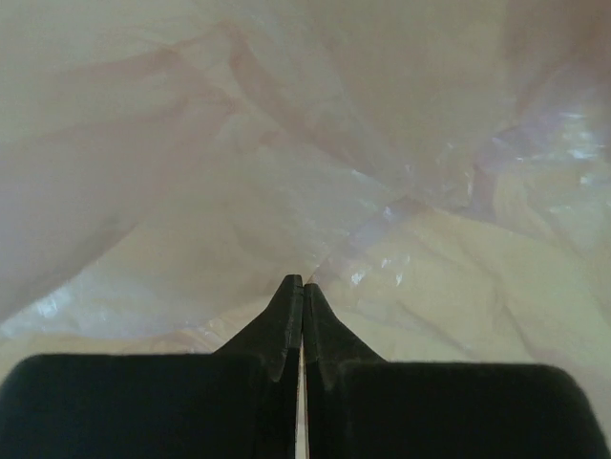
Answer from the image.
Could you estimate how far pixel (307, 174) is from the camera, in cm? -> 16.6 centimetres.
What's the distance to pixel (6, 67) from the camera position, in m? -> 0.151 metres.
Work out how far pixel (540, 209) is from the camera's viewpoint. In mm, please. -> 178 millimetres.
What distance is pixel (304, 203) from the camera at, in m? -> 0.167 metres.
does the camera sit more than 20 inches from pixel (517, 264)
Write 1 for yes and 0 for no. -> 0
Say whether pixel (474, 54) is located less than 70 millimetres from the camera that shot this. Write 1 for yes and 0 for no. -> 0
